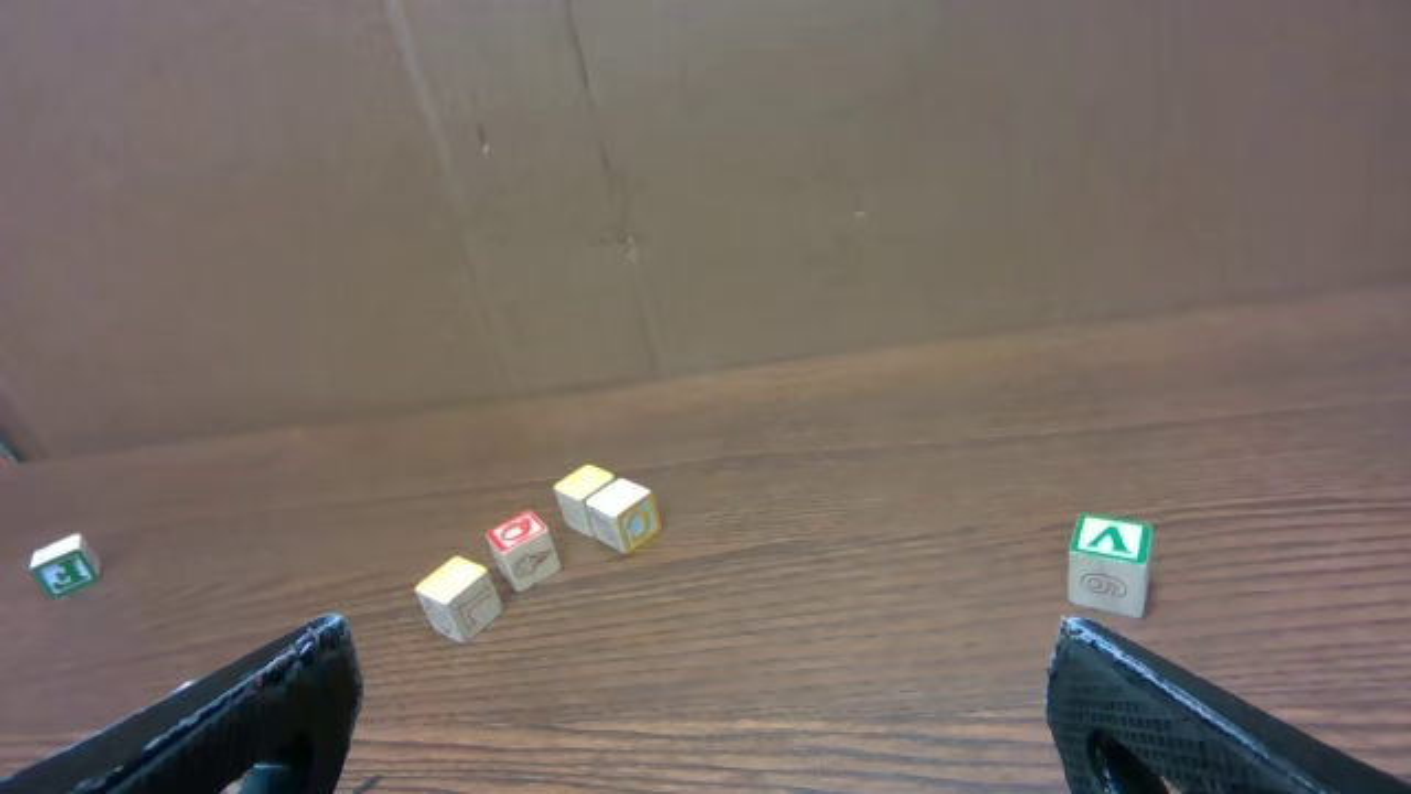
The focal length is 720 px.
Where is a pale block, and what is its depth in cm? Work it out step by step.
Position in the image: (521, 541)
Edges: (510, 522), (539, 581)
Apparent size = √((539 − 510)² + (581 − 522)²) = 66 px
Real size ≈ 3.9 cm
Distance from the camera = focal length × real size ÷ apparent size = 720 × 3.9 ÷ 66 = 42.5 cm
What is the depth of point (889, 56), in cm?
51.6
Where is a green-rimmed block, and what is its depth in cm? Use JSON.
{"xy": [67, 561], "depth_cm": 52.2}
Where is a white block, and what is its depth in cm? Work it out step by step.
Position in the image: (589, 477)
Edges: (569, 526), (590, 465)
Apparent size = √((590 − 569)² + (526 − 465)²) = 65 px
Real size ≈ 4.0 cm
Distance from the camera = focal length × real size ÷ apparent size = 720 × 4.0 ÷ 65 = 44.3 cm
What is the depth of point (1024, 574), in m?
0.347
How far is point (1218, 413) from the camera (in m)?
0.428
